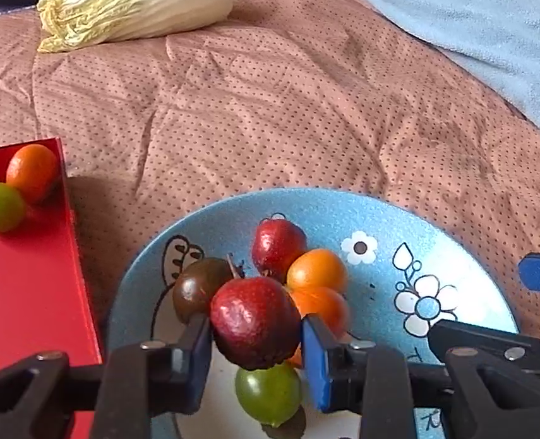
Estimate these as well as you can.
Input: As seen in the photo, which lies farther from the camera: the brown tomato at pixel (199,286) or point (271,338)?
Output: The brown tomato at pixel (199,286).
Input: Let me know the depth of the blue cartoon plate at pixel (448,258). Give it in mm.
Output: 258 mm.
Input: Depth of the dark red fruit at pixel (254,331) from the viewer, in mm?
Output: 138 mm.
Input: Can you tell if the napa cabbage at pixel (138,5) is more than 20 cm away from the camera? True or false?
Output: True.
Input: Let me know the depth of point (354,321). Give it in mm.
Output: 251 mm.
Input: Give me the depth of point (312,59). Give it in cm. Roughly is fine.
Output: 41 cm.
